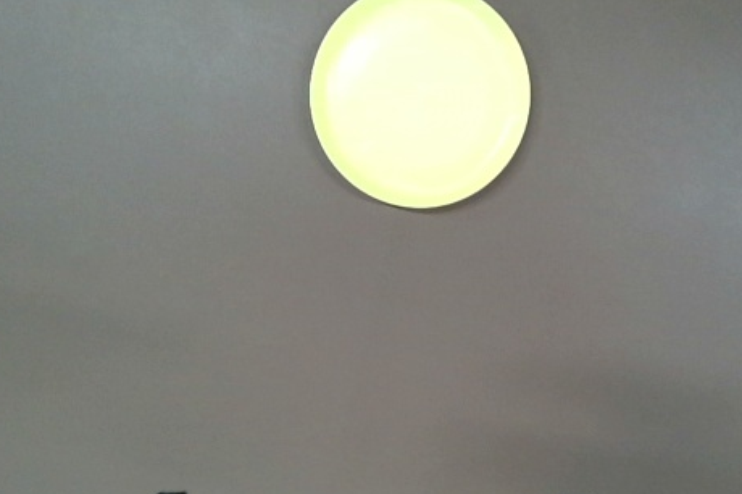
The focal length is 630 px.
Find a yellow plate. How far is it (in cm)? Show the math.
Pixel: (420, 79)
Opposite edges: (310, 94), (529, 94)
Apparent size = 529 - 310 = 219 px
True size ~ 18.5 cm
Depth = focal length * true size / apparent size = 630 * 18.5 / 219 = 53.2 cm
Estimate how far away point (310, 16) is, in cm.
53.2
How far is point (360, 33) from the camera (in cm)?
52.3
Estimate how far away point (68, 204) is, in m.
0.562
